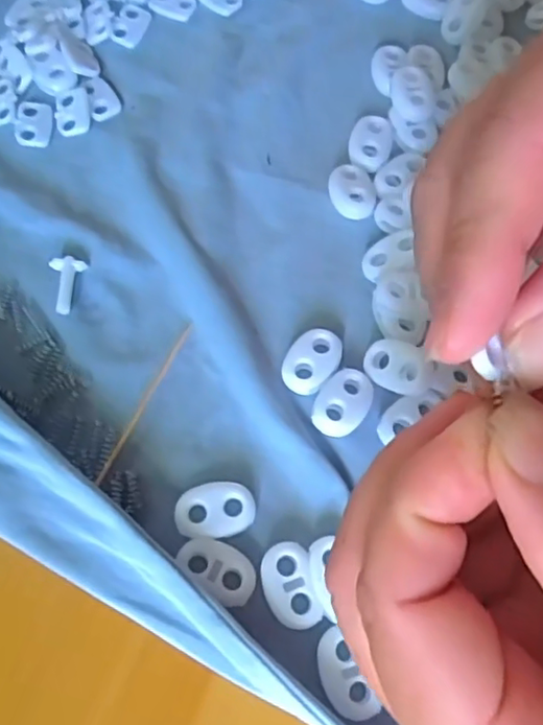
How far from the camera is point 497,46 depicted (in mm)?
242

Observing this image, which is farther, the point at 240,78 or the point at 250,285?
the point at 240,78

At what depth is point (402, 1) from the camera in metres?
0.254

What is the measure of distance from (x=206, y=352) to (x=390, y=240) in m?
0.070

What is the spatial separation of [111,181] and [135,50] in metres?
0.061

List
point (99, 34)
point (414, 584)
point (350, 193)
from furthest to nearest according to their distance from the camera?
point (99, 34)
point (350, 193)
point (414, 584)

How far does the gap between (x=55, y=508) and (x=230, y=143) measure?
0.442 feet

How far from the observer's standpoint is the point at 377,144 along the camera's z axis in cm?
22.7

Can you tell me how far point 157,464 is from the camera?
0.191m

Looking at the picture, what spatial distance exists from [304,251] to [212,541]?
0.324 ft

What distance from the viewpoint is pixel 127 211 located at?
0.713 ft

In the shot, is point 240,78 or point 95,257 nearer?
point 95,257

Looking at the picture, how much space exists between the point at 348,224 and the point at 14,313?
0.373ft

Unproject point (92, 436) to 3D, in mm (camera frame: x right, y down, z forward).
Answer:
(-53, 22, 192)

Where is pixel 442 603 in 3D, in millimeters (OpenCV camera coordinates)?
(29, 41, 113)

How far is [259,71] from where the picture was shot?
0.788 ft

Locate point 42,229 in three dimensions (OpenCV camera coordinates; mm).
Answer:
(-77, -45, 214)

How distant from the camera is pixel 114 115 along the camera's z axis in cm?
23.3

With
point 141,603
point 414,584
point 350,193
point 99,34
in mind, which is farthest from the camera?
point 99,34

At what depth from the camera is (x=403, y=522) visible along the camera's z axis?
0.116 metres

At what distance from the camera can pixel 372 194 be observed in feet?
0.711

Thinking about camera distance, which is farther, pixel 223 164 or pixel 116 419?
pixel 223 164

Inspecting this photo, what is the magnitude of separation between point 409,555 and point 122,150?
0.173m
